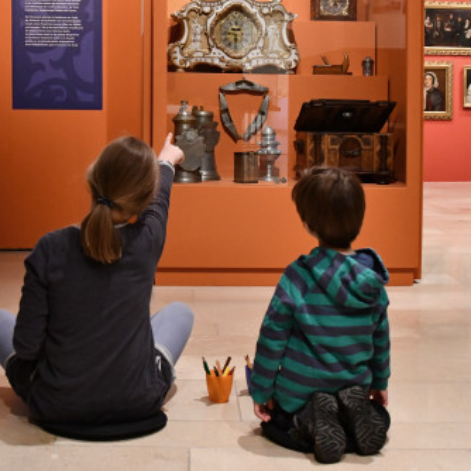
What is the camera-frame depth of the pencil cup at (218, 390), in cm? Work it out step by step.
Opposite edges: (219, 375), (219, 404)
Actual span across the view ≈ 10.7 cm
Span in the image = 404 − 375 = 29 px
Focal length ≈ 880 px
Distance from the camera = focal length × actual span / span in the image = 880 × 10.7 / 29 = 324.7 cm
